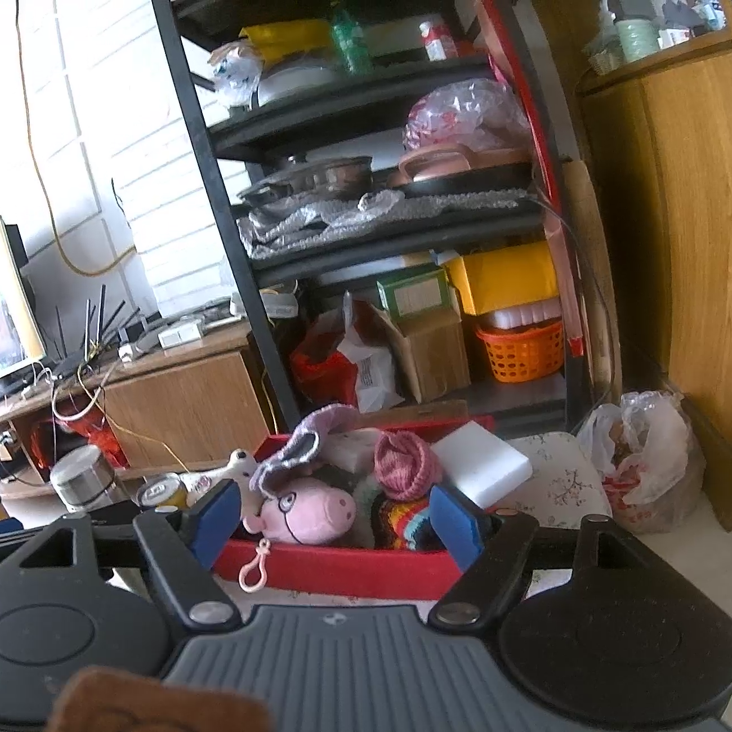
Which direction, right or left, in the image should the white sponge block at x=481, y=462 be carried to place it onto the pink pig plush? left
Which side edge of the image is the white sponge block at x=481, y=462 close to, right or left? right
